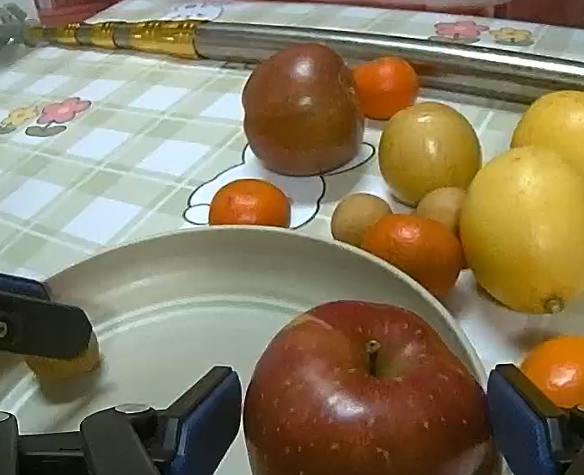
which farther point x=218, y=225 or point x=301, y=189 - point x=301, y=189
proximity winner point x=426, y=83 vs point x=444, y=396 - point x=444, y=396
depth to point x=372, y=414 - 5 in
measured depth of point x=350, y=282 - 9 in
point x=321, y=370–point x=350, y=282 distance - 4 in
point x=321, y=370 observed depth - 5 in
point x=301, y=189 to point x=444, y=396 dist - 8 in
